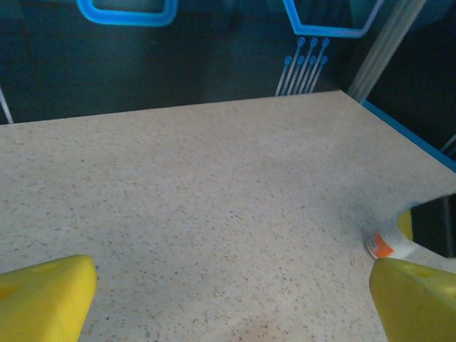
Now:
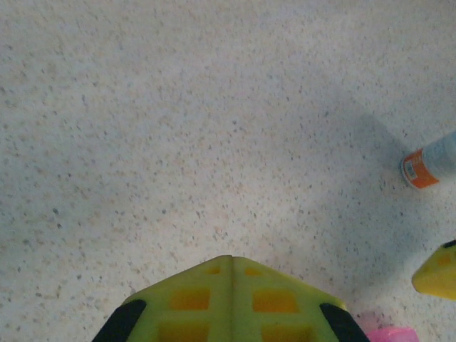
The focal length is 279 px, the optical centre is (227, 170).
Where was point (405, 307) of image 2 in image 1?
out of view
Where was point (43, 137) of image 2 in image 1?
[95, 216]
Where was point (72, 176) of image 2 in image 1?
[111, 243]
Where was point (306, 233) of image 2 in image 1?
[289, 296]
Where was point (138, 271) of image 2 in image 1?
[153, 317]
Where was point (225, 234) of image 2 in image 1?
[223, 292]
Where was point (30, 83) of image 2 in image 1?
[92, 181]
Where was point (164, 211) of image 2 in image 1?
[176, 272]
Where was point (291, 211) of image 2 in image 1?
[276, 278]
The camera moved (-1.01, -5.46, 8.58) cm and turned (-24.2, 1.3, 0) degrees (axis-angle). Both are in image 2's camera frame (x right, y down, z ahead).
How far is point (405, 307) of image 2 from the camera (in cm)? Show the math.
Same point in image 1: out of view, so can't triangulate
Depth: about 24.1 cm
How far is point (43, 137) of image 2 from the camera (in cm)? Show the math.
Same point in image 1: (95, 216)
Lens distortion: small
Corrected for the turn = (95, 216) rotated by (24.2, -1.3, 0) degrees = (84, 96)
Parallax in x = 84 - 43 = 41 px
Pixels from centre = 84 - 227 = -143 px
Depth = (focal length * move right - pixels from centre * move ahead) / parallax = (279 * (-1.01) - (-143) * 8.58) / 41 = (-281.79 - (-1226.94)) / 41 = 945.15 / 41 = 23.1 cm
